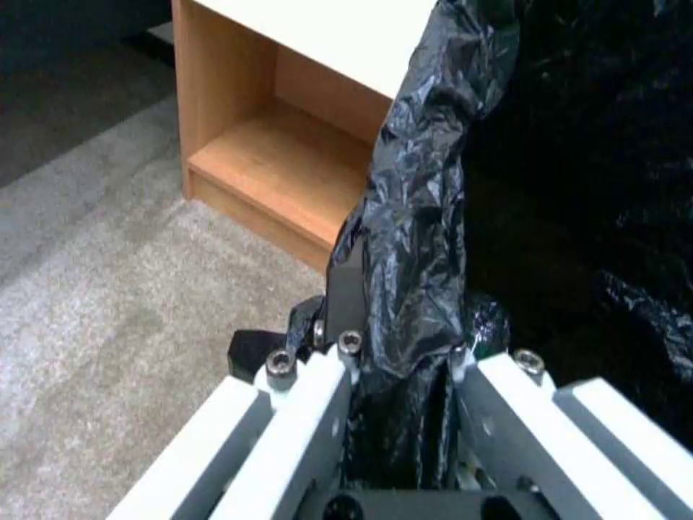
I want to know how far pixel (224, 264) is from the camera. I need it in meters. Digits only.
0.592

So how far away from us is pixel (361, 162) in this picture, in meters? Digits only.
0.755

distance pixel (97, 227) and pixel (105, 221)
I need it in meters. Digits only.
0.016

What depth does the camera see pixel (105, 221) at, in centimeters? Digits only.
58.2

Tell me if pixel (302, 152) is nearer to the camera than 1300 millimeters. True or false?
True

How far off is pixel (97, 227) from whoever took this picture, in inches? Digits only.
22.5

